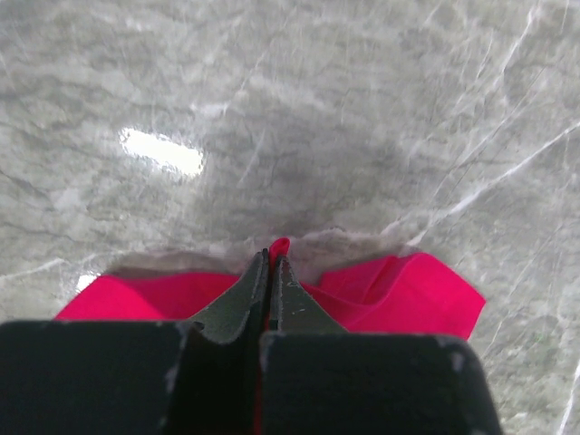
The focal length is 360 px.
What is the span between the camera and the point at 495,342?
20.9 cm

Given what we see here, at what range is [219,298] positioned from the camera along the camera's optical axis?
0.10m

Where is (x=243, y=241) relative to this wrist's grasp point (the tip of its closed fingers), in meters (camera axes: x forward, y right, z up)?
(0.027, -0.017, 0.007)

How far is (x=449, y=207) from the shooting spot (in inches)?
7.52

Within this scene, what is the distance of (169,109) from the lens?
0.532 ft

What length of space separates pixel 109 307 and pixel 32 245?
4.5 centimetres

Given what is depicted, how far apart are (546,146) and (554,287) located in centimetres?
8.4

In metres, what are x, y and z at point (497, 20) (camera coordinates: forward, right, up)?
(0.180, 0.107, 0.102)

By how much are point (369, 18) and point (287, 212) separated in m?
0.10

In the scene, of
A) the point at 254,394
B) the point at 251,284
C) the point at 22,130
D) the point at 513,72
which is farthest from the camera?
the point at 513,72

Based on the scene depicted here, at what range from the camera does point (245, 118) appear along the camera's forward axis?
0.551ft

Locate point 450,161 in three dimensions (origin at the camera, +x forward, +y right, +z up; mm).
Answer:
(187, 86, 31)

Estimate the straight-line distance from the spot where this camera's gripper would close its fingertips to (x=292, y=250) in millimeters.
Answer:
33

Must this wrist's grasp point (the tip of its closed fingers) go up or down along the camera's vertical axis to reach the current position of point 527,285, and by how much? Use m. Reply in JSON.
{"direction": "down", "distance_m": 0.021}

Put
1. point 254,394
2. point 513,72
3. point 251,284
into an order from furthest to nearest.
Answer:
point 513,72 → point 251,284 → point 254,394

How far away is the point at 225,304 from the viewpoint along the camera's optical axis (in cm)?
9.0

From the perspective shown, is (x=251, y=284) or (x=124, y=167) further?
(x=124, y=167)

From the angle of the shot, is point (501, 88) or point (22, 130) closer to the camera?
point (22, 130)

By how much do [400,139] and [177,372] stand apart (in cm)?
17.0

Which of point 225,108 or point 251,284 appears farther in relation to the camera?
point 225,108

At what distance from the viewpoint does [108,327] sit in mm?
34

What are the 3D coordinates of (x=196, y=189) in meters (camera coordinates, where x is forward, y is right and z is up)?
(0.169, -0.044, 0.014)

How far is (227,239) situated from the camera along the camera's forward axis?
0.17 meters

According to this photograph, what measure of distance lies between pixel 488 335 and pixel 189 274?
6.86 inches

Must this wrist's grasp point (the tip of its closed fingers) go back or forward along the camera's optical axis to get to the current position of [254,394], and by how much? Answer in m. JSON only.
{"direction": "back", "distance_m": 0.083}

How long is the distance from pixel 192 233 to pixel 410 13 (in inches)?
5.98

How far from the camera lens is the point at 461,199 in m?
0.19
